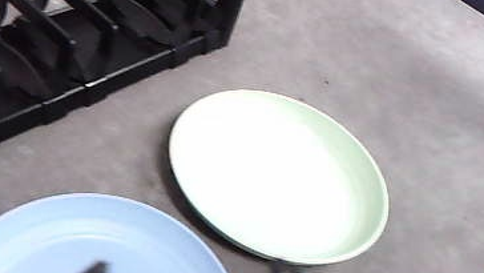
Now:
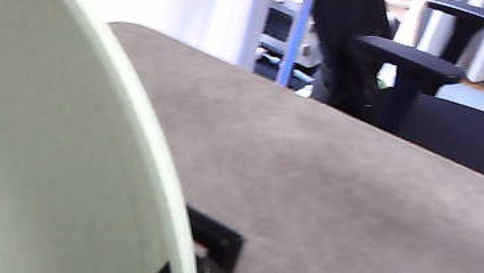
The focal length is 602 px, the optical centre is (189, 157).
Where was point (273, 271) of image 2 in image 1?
[273, 34]
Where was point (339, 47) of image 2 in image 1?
out of view
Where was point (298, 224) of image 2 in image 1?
[305, 12]
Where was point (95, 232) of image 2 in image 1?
out of view
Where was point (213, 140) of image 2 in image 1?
out of view
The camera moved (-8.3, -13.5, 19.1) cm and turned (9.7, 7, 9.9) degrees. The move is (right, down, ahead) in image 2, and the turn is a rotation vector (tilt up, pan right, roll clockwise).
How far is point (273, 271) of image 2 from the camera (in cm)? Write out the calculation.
Same point in image 1: (273, 34)
Lens distortion: small
Without the rotation = (273, 34) rotated by (-9.7, -7, -9.9) degrees = (185, 132)
Shift in y = 132 − 271 = -139 px
Pixels from centre = 132 − 157 = -25 px
Depth = (focal length × move down − pixels from centre × move ahead) ÷ shift = (602 × (-13.5) − (-25) × 19.1) ÷ (-139) = (-8127 − (-477.5)) ÷ (-139) = -7649.5 ÷ (-139) = 55.0 cm
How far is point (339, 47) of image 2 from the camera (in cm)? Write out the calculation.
Same point in image 1: out of view, so can't triangulate
Depth ≈ 148.0 cm
